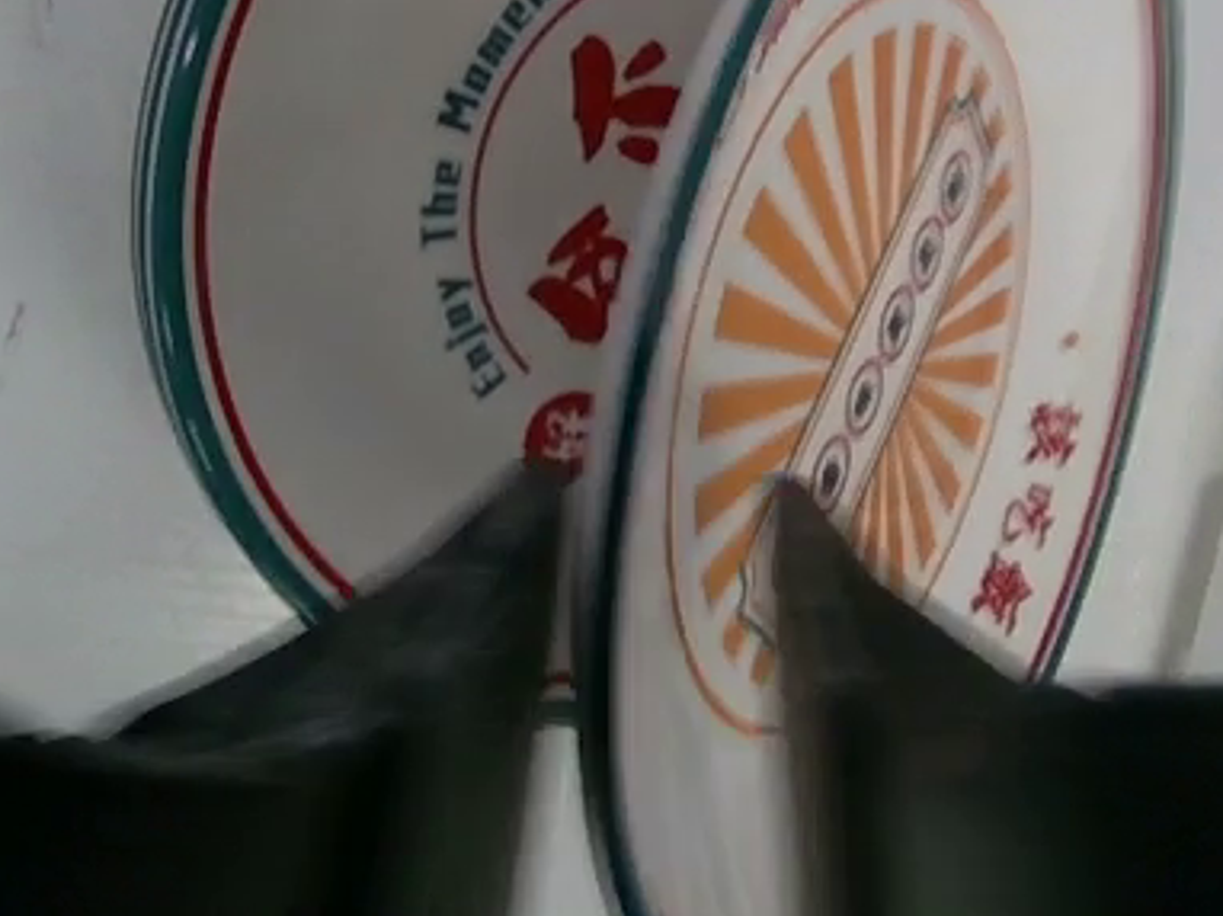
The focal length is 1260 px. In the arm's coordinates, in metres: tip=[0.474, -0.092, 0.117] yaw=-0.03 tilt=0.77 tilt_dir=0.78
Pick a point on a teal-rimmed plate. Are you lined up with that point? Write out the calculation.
Teal-rimmed plate: pixel (376, 184)
Going straight down, the gripper lands at: (426, 324)
Gap right in the picture: about -0.007 m
Gap up in the picture: about 0.025 m
Picture right, in the arm's axes = (cos(yaw), sin(yaw)) = (cos(-0.03), sin(-0.03)) = (1.000, -0.030)
Picture up, in the arm's axes = (-sin(yaw), cos(yaw)) = (0.030, 1.000)
Move = gap right * picture right + gap up * picture up = -0.007 * (1.000, -0.030) + 0.025 * (0.030, 1.000) = (-0.006, 0.025) m
Goal = tip + move = (0.474, -0.092) + (-0.006, 0.025) = (0.468, -0.067) m
Distance to move = sqrt((-0.006)^2 + 0.025^2) = 0.026 m
Lined up (within 0.02 m)? 0.026 >= 0.02, so no
